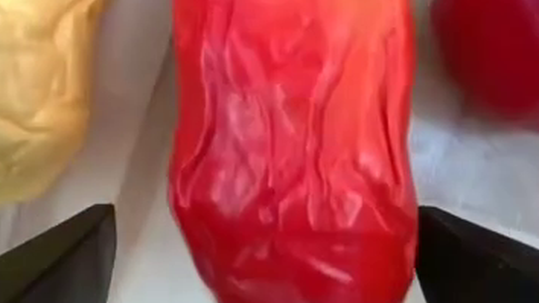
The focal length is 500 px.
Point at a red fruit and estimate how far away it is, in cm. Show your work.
Position in the image: (294, 203)
Edges: (180, 115), (408, 115)
Size in the image = 408 - 180 = 228 px
Actual size: about 4.2 cm
Depth = focal length * actual size / size in the image = 500 * 4.2 / 228 = 9.2 cm
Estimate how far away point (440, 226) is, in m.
0.10
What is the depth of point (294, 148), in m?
0.09
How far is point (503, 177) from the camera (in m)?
0.14
